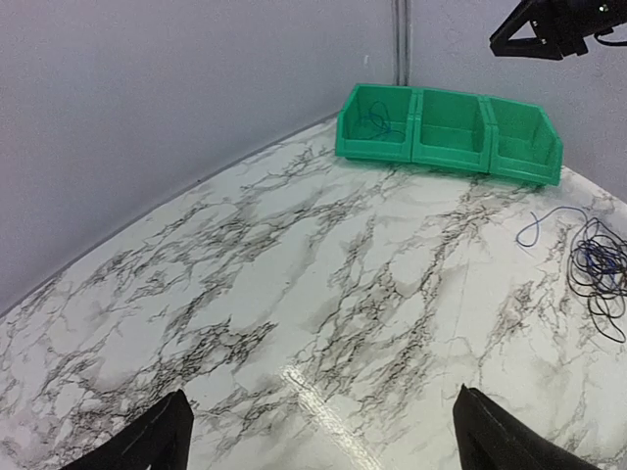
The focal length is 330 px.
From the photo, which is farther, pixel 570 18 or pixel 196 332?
pixel 196 332

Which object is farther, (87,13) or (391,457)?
(87,13)

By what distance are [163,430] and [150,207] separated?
53.4 cm

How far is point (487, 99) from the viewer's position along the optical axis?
1.642ft

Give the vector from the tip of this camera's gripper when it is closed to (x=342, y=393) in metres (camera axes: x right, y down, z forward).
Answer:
(0.021, 0.091, 0.199)

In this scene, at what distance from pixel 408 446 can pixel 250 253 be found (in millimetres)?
296

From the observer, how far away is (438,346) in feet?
1.017

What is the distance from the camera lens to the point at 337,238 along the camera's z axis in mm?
427

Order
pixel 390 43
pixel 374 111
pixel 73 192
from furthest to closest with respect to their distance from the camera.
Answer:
pixel 390 43
pixel 374 111
pixel 73 192

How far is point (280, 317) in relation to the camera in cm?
35.6

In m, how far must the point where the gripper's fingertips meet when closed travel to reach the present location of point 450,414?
0.233

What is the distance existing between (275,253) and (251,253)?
34mm

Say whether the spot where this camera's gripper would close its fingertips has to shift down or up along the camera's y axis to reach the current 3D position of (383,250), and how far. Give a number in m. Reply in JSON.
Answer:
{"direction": "up", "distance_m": 0.043}

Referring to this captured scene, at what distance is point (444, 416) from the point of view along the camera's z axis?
0.855ft

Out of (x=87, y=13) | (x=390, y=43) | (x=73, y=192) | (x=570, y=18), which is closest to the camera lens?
(x=570, y=18)

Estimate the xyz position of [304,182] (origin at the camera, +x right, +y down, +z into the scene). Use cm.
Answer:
(-2.4, -9.3, 51.5)

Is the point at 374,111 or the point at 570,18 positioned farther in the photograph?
the point at 374,111

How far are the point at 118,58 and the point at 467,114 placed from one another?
1.966 feet

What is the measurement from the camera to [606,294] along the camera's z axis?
30.7 cm

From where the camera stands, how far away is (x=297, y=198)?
48.9 cm

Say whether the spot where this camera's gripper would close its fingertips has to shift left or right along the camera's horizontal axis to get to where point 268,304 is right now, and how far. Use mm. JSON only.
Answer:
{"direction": "left", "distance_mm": 59}

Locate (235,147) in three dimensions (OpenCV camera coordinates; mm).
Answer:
(-159, -178, 594)

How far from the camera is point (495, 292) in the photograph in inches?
13.42

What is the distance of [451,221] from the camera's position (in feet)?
1.385

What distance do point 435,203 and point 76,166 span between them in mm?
549

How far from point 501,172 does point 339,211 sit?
253mm

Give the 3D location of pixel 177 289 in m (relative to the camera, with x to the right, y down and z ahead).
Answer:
(-0.183, 0.062, 0.399)
